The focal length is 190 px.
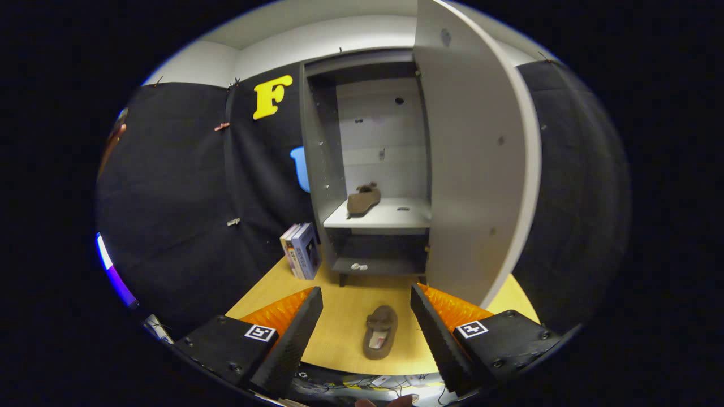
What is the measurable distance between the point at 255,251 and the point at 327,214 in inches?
30.96

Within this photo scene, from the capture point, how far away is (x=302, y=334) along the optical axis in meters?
0.084

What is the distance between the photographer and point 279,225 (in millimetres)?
1074

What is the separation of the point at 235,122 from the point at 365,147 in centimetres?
89.4

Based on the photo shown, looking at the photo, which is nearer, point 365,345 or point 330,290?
point 365,345

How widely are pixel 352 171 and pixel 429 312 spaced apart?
72.2cm

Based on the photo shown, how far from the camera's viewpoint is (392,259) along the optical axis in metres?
0.660

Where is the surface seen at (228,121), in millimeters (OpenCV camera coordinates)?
(-882, -661, 804)

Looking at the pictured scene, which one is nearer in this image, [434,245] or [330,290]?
[434,245]

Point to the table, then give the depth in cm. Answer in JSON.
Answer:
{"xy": [339, 305], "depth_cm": 59.3}

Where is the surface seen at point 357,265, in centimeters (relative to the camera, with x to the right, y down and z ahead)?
(-3.2, 22.7, 64.8)

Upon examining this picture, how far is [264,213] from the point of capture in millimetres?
1022

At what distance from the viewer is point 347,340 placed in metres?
0.433

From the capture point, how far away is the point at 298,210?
1026mm

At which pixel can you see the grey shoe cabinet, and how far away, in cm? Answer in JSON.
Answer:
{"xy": [323, 169], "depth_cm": 57.3}

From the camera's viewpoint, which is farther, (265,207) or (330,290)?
(265,207)

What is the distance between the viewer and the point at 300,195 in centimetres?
99.4

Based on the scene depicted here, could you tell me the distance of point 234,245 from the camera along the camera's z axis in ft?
3.086

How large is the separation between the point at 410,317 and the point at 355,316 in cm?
18.5
